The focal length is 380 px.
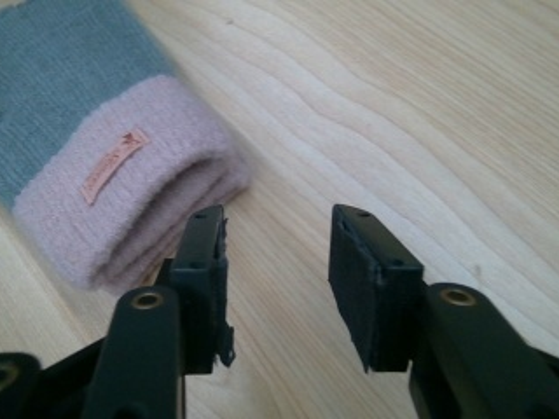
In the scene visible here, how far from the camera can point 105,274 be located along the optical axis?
12.9 cm

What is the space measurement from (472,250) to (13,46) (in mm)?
241

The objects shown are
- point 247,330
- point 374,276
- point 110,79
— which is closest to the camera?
point 374,276

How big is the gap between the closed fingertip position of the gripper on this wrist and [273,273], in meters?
0.051

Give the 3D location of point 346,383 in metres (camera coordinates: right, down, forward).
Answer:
(0.025, 0.067, 0.148)

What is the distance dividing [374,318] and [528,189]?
0.430 ft

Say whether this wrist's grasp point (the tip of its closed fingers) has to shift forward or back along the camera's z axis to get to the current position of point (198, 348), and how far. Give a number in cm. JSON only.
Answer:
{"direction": "back", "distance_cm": 3.8}

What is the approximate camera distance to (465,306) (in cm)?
7.0

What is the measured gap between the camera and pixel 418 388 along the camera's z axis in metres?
0.074

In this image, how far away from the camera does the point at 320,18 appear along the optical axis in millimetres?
196

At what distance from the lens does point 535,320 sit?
155mm

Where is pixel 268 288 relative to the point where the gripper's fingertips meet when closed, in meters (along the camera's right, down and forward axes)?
(-0.004, 0.026, 0.045)

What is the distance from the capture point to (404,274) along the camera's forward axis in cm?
7.4

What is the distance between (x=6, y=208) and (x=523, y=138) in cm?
23.6

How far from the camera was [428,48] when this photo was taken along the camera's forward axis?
19.1cm

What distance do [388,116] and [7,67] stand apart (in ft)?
0.627

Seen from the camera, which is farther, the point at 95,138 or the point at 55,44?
the point at 55,44

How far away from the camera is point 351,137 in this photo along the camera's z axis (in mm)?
177

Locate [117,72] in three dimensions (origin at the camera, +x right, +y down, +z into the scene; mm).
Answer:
(-80, -68, 181)

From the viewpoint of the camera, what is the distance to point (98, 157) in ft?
0.432

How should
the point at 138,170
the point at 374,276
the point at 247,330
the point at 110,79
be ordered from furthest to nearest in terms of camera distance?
1. the point at 110,79
2. the point at 247,330
3. the point at 138,170
4. the point at 374,276

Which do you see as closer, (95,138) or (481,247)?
(95,138)

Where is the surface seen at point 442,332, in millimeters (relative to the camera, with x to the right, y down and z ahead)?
(26, 20, 64)

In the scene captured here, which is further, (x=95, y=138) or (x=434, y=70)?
(x=434, y=70)

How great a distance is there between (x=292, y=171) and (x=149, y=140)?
0.067m

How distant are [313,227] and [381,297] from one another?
3.57 inches

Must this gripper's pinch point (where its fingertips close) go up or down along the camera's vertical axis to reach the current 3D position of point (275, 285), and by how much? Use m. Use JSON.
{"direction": "down", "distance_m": 0.025}
